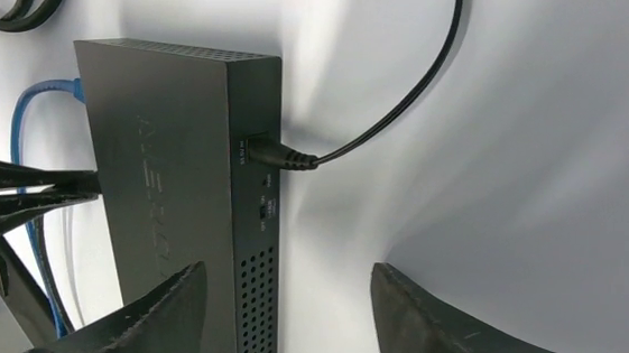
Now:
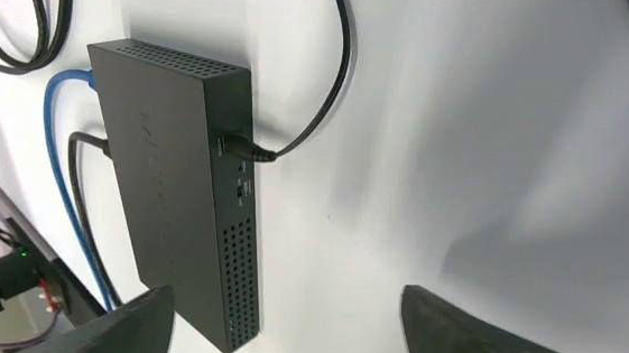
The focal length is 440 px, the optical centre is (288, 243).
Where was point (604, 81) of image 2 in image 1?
out of view
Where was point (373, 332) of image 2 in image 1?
out of view
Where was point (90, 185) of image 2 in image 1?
hidden
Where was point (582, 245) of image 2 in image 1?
out of view
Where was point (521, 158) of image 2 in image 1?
out of view
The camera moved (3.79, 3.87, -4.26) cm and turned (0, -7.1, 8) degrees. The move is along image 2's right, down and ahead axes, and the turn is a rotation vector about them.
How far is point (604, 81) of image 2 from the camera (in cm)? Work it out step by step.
In image 1: out of view, so can't triangulate
Depth ≈ 10.5 cm
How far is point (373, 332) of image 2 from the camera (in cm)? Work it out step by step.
In image 1: out of view, so can't triangulate
Depth ≈ 19.7 cm
